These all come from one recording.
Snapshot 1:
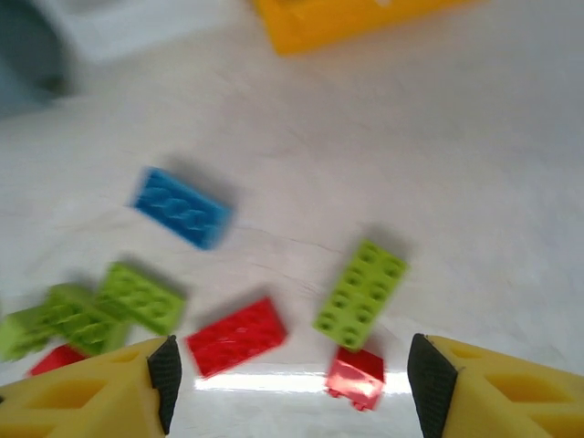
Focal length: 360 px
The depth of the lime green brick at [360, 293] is 8 inches.
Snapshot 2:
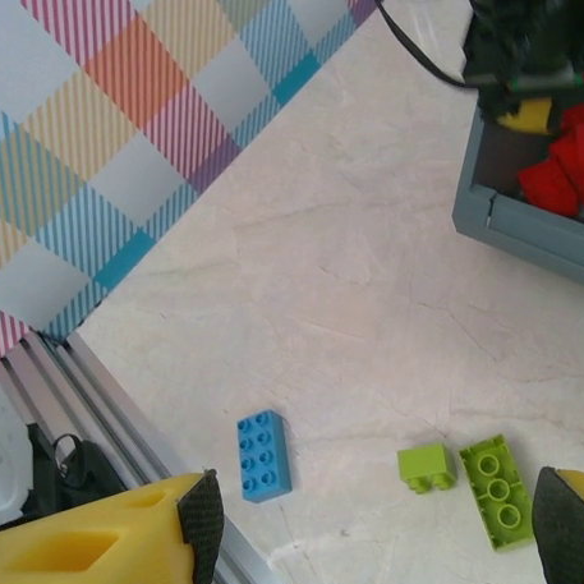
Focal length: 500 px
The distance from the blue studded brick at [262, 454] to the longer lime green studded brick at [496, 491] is 7 inches.
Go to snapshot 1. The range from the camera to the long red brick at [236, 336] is 9 inches.
